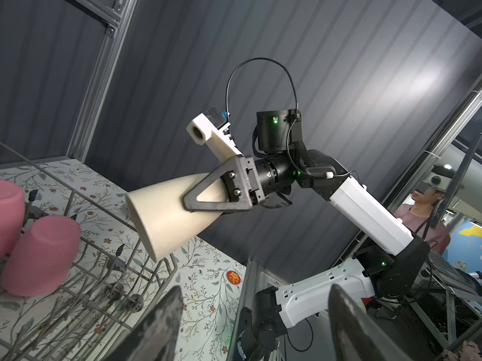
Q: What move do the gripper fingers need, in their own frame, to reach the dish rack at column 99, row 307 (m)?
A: 0.274 left, 0.262 down, 0.169 forward
